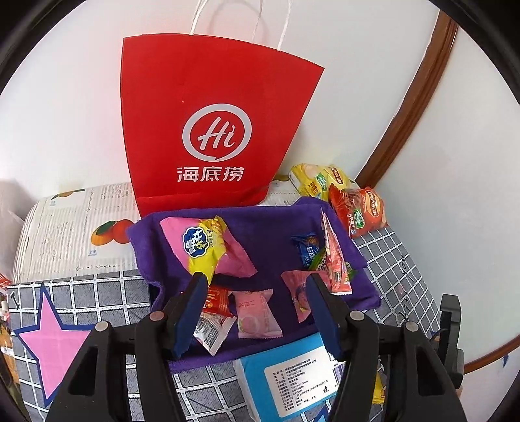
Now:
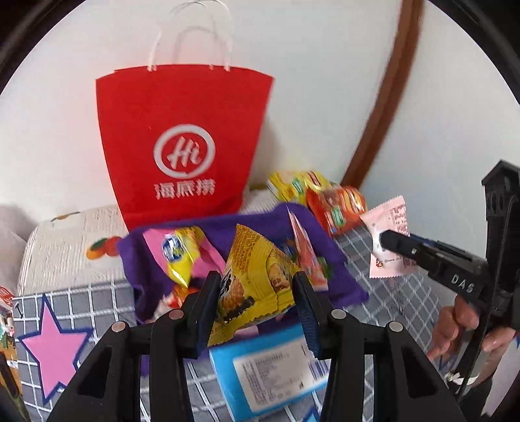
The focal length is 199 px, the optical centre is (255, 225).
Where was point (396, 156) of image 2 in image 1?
[415, 163]
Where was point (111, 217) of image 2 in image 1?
[120, 197]
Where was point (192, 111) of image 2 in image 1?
[234, 90]
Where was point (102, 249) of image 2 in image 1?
[110, 234]
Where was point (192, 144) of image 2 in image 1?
[228, 126]
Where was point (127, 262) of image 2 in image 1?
[140, 253]
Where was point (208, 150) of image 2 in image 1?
[244, 135]
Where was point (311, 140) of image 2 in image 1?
[336, 136]
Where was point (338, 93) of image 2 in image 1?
[369, 92]
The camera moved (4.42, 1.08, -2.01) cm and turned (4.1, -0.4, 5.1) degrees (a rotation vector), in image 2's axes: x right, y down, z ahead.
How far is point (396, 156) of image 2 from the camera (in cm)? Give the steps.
Same point in image 1: (415, 163)
Lens distortion: too large to triangulate
Estimated depth ≈ 50.1 cm
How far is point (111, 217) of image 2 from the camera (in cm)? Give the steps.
Same point in image 1: (120, 197)
Lens distortion: too large to triangulate
Estimated depth ≈ 33.1 cm
